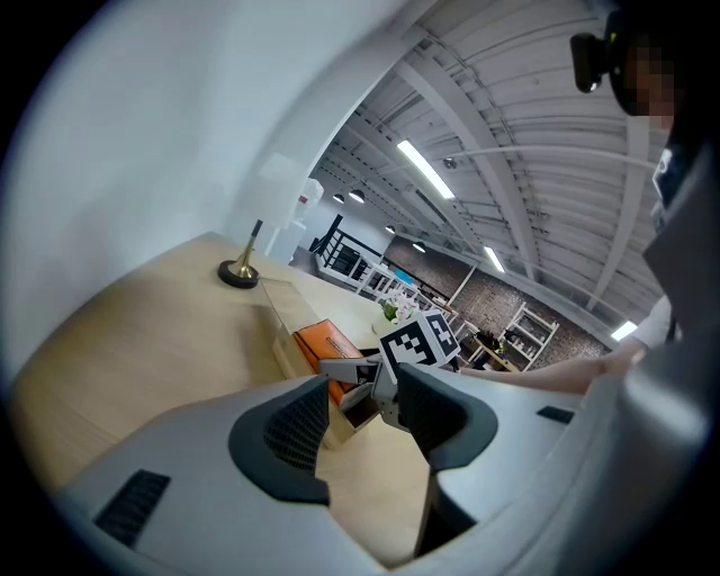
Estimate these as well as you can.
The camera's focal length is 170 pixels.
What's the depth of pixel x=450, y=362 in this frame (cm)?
Maybe 18.4 cm.
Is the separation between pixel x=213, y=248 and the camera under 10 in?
no
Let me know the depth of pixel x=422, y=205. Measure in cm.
Its depth is about 397.0 cm.
